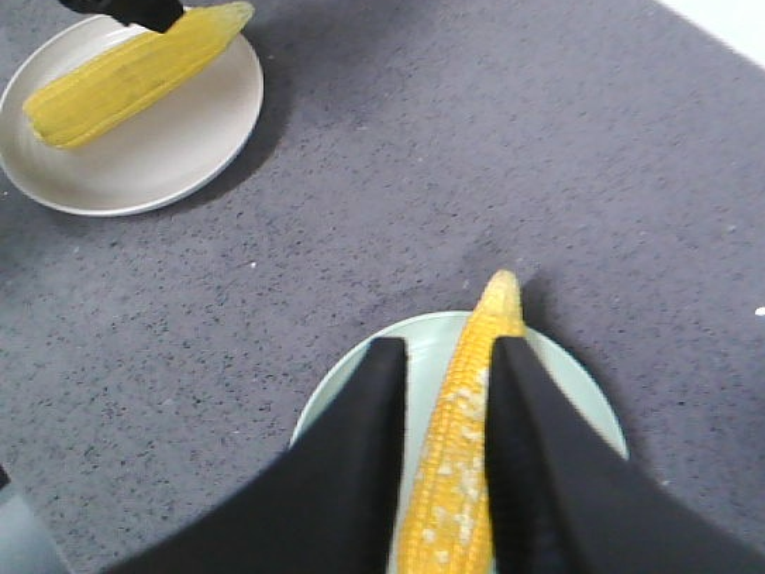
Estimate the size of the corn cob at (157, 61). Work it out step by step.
True size ≈ 18.0 cm
Opposite edges: (36, 131), (251, 8)
Size in the image = √((251 − 36)² + (131 − 8)²) = 248 px
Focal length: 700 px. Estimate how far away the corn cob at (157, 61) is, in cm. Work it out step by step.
Depth = focal length × true size / size in the image = 700 × 18.0 / 248 = 50.8 cm
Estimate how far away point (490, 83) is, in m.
0.56
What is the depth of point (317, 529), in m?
0.06
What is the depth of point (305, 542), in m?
0.06
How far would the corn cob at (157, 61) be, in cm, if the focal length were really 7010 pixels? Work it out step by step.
Depth = focal length × true size / size in the image = 7010 × 18.0 / 248 = 508.8 cm
